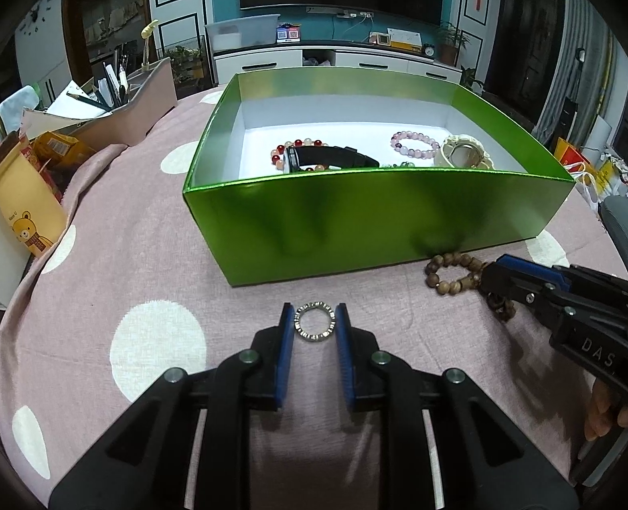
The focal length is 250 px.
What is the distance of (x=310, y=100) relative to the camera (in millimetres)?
233

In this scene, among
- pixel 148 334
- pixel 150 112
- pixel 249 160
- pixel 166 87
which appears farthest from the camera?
pixel 166 87

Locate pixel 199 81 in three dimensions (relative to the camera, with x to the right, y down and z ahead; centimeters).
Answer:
(-81.5, -122.3, 128.6)

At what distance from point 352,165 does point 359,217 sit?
97 mm

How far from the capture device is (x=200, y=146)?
0.10 m

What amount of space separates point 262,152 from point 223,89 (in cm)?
28.4

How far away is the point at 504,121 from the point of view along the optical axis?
0.565 ft

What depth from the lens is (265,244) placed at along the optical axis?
11.1 centimetres

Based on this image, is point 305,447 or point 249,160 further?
point 249,160

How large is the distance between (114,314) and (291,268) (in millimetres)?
128

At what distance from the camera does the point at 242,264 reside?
0.12 meters

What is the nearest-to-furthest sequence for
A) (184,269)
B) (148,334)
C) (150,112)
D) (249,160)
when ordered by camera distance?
1. (148,334)
2. (184,269)
3. (249,160)
4. (150,112)

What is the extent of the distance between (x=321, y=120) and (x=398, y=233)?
201 mm

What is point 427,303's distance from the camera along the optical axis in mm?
134

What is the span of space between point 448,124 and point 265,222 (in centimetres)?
31.2

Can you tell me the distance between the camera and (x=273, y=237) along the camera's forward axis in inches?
4.25

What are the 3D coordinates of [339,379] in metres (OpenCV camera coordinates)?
(0.013, 0.061, 0.111)

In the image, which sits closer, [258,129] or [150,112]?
[258,129]

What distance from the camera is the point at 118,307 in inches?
4.96

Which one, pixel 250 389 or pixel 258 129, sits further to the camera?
pixel 258 129

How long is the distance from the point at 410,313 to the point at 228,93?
0.21 metres

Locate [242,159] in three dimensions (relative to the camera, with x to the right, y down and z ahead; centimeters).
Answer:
(-6.7, -8.9, 21.2)

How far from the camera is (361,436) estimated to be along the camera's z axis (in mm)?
93
